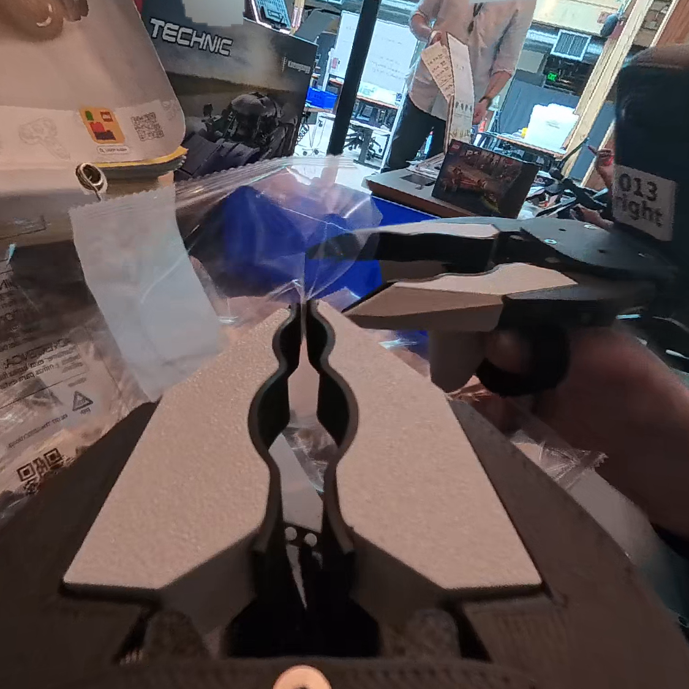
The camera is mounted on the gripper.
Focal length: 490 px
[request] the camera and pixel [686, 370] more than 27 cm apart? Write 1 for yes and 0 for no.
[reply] 1
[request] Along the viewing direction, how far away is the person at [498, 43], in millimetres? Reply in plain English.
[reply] Relative to the camera, the person at [498, 43] sits at a depth of 2432 mm.
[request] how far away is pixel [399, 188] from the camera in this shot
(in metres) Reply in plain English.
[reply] In this image, the depth of pixel [399, 188] is roughly 1.752 m.
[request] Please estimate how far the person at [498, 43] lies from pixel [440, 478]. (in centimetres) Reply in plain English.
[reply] Measured in 3D, the distance from the person at [498, 43] to pixel [440, 478] is 284.0 cm.
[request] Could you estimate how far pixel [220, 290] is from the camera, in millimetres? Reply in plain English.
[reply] In this image, the depth of pixel [220, 290] is roughly 154 mm.
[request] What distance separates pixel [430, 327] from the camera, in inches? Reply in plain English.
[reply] The estimated depth of pixel [430, 327] from the camera is 8.2 in.
